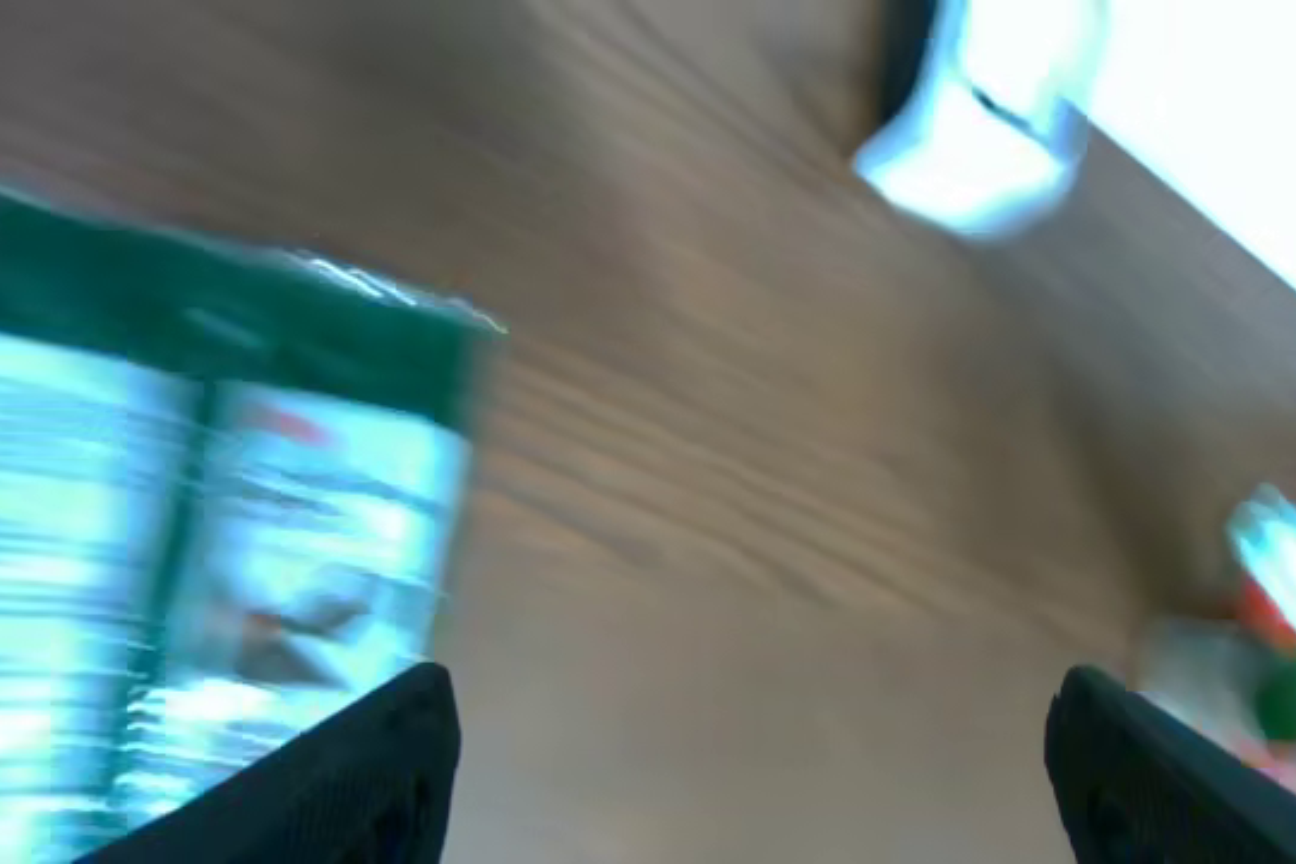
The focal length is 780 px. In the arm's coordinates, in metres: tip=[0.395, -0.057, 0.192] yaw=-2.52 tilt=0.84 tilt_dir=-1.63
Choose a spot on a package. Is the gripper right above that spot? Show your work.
Package: pixel (226, 406)
Going straight down, the gripper lands at: (399, 612)
Offset right in the image ≈ -0.054 m
Offset up in the image ≈ 0.059 m
Image right, in the arm's axes = (cos(yaw), sin(yaw)) = (cos(-2.52), sin(-2.52)) = (-0.813, -0.582)
Image up, in the arm's axes = (-sin(yaw), cos(yaw)) = (0.582, -0.813)
Move = offset right × image right + offset up × image up = -0.054 × (-0.813, -0.582) + 0.059 × (0.582, -0.813) = (0.078, -0.017) m
Target = tip + move = (0.395, -0.057) + (0.078, -0.017) = (0.473, -0.074) m
Length of the move = √(0.078² + (-0.017)²) = 0.080 m
Lined up (within 0.02 m)? 0.080 ≥ 0.02, so no
